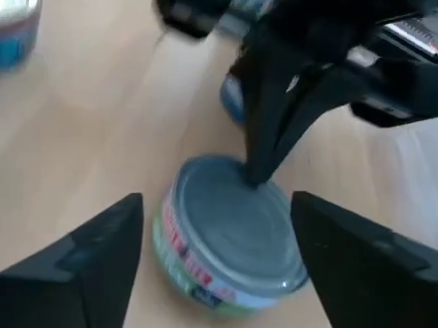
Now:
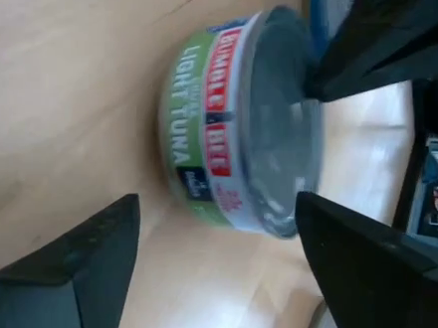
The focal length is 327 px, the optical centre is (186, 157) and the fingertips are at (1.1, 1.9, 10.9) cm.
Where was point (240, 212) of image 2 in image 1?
[241, 297]
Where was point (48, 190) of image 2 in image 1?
out of view
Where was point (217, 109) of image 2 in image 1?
[181, 246]
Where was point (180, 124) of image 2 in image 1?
[172, 267]
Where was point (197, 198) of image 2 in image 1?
[215, 304]
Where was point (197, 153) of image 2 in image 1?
[189, 278]
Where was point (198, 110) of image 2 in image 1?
[174, 254]
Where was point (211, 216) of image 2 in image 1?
[233, 310]
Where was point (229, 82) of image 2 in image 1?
[174, 225]
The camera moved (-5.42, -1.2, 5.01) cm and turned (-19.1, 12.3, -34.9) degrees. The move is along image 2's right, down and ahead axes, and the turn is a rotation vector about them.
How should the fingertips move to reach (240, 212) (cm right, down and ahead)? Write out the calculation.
Match in image 1: (241, 297)
Lens distortion: small
Corrected for the turn = (241, 297) rotated by (19.1, -12.3, 34.9) degrees = (120, 172)
Shift in x = 120 - 240 = -120 px
Pixels from centre = 120 - 186 = -66 px
Depth = (focal length * move right - pixels from centre * move ahead) / shift = (327 * (-5.42) - (-66) * 5.01) / (-120) = (-1772.34 - (-330.66)) / (-120) = -1441.68 / (-120) = 12.0 cm
Right of the camera = (x - centre x) * depth / focal length = (240 - 186) * 12.0 / 327 = 2.0 cm
Down from the camera = (y - centre y) * depth / focal length = (212 - 157) * 12.0 / 327 = 2.0 cm
From the fingertips = (right, down, depth) - fingertips = (2.0, 2.0, 12.0) - (1.1, 1.9, 10.9) = (0.9, 0.1, 1.1) cm
If I closed now, would that point be between the fingertips? maybe
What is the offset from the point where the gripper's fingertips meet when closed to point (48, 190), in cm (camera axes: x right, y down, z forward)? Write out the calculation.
Match in image 1: out of view, so can't triangulate
Depth ~ 9.9 cm
Right of the camera = (x - centre x) * depth / focal length = (48 - 186) * 9.9 / 327 = -4.2 cm
Down from the camera = (y - centre y) * depth / focal length = (190 - 157) * 9.9 / 327 = 1.0 cm
From the fingertips = (right, down, depth) - fingertips = (-4.2, 1.0, 9.9) - (1.1, 1.9, 10.9) = (-5.3, -0.9, -1.0) cm
If I closed now, would that point be between the fingertips? no
